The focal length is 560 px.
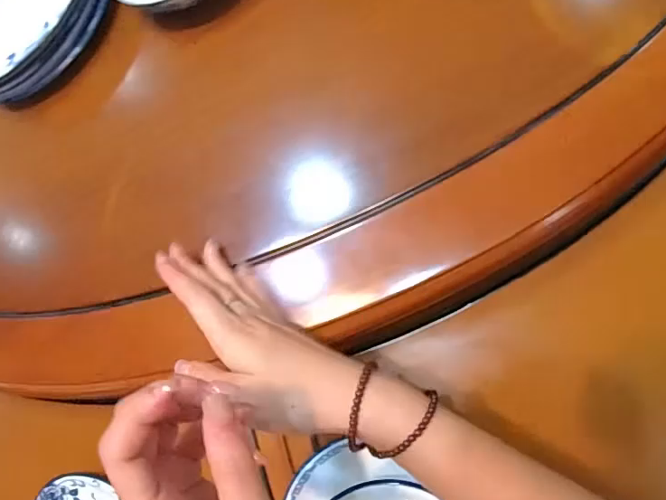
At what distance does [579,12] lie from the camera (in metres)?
0.34

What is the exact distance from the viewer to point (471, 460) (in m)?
0.25

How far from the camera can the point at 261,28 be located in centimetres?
39.9

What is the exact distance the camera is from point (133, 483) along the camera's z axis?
0.584 ft

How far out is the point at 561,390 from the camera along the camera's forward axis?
1.195ft

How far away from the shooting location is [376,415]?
260 mm

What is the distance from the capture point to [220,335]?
283mm

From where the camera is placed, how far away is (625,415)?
1.132 feet

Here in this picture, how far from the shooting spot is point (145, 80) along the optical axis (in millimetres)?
417
